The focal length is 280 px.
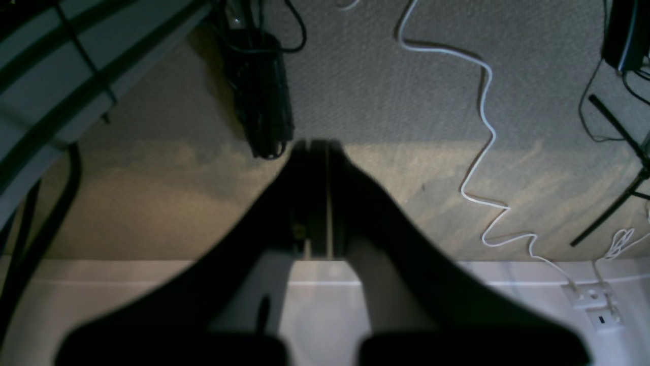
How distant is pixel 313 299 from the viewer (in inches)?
45.15

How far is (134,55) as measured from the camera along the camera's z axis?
0.644 ft

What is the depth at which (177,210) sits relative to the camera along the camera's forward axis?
3.141ft

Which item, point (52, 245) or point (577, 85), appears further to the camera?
point (52, 245)

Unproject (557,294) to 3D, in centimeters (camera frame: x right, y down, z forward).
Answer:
(103.4, 49.0, 122.5)

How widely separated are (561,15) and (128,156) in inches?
43.14

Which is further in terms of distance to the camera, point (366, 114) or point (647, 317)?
point (647, 317)

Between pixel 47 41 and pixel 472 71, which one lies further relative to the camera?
pixel 472 71

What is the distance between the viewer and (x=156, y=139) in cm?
74.9

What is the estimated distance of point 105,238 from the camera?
106.2 centimetres

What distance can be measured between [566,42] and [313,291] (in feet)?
3.615

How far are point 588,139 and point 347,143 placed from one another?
68.6 cm

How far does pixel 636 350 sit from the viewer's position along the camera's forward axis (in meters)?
1.133

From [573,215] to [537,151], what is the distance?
0.445m

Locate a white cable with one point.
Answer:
[493, 132]

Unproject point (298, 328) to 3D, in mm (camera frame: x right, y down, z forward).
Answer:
(-104, 569, 1092)

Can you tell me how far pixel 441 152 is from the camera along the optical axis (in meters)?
0.791

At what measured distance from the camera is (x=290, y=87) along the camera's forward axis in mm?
635
